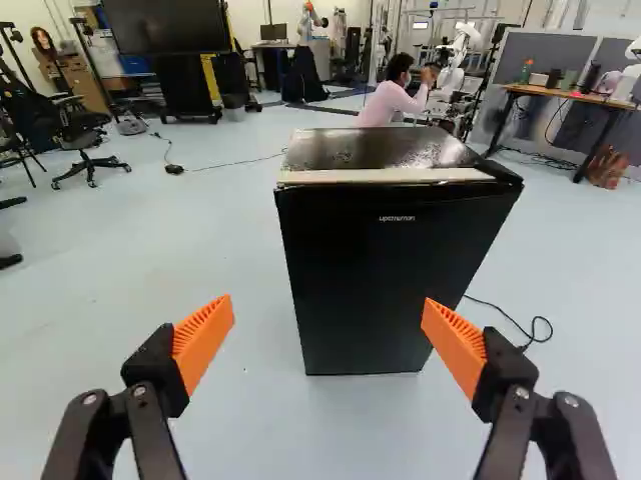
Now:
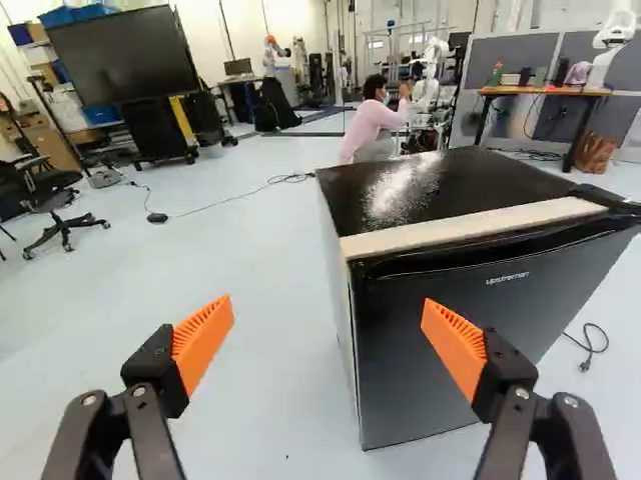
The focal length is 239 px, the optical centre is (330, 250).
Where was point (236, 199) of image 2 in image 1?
[249, 162]
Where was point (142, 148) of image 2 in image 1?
[169, 102]
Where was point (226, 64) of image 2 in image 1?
[263, 27]
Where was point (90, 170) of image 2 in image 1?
[119, 117]
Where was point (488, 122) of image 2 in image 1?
[510, 121]
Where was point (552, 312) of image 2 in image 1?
[450, 262]
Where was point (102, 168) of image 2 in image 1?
[130, 117]
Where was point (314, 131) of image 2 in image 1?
[339, 108]
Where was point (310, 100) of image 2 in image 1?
[342, 76]
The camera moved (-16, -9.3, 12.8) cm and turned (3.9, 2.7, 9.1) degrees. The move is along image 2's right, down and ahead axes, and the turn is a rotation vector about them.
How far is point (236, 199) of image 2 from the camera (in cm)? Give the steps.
In image 1: (249, 162)
Lens distortion: small
With the camera's turn undone = (249, 162) rotated by (-3.9, -2.7, -9.1) degrees = (226, 193)
Parallax in x = 226 - 236 = -10 px
Pixels from centre = 226 - 330 = -104 px
Depth = (focal length * move right - pixels from centre * move ahead) / parallax = (239 * (-16) - (-104) * 12.8) / (-10) = (-3824 - (-1331.2)) / (-10) = -2492.8 / (-10) = 249.3 cm
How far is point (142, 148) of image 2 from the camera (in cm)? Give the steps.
In image 1: (169, 102)
Lens distortion: small
With the camera's turn undone = (169, 102) rotated by (-3.9, -2.7, -9.1) degrees = (138, 147)
Parallax in x = 138 - 142 = -4 px, too small to triangulate
Depth ~ 356.6 cm
